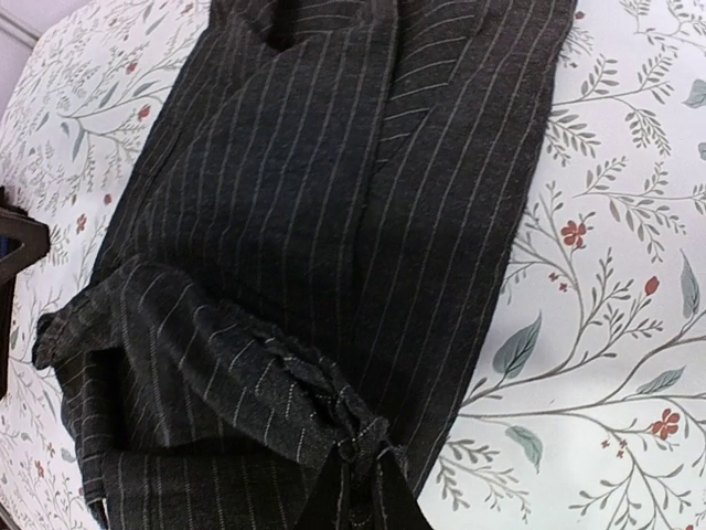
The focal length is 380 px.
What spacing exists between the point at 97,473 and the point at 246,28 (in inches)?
9.39

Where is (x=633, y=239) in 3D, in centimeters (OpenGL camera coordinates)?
(13.3, 1.1, -14.5)

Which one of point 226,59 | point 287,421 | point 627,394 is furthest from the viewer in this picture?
point 226,59

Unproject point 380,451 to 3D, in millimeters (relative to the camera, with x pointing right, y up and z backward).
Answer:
(6, -46, -84)

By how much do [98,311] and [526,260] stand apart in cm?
19.7

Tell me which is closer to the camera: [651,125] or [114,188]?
[651,125]

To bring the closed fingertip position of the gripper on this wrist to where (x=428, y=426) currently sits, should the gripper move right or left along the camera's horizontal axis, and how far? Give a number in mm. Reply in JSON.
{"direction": "right", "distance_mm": 31}

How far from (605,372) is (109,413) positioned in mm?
236

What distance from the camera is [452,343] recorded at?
154 mm

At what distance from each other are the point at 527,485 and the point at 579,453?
2.8 centimetres

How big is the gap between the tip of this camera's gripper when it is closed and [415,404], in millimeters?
67

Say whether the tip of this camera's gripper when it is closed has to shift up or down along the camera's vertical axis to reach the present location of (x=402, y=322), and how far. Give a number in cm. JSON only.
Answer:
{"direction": "up", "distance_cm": 2.6}

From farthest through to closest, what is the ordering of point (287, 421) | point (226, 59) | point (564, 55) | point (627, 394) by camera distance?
1. point (226, 59)
2. point (564, 55)
3. point (627, 394)
4. point (287, 421)

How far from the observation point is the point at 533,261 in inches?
6.23

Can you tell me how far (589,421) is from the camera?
13.8cm

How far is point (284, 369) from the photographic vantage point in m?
0.107

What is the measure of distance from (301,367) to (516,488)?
123 millimetres

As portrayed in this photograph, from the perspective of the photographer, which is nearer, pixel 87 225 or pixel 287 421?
pixel 287 421

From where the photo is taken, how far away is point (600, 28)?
0.162 m

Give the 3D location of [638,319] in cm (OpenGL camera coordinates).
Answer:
(13.1, -2.6, -13.9)

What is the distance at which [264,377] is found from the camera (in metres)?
0.107

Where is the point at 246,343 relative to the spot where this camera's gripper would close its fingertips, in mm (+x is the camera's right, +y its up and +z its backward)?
(-35, 27, -19)

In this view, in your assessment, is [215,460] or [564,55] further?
[564,55]

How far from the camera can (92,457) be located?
0.126 meters

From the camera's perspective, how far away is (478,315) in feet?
0.499

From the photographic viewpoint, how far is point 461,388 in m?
0.153

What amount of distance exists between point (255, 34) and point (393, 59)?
7.9 centimetres
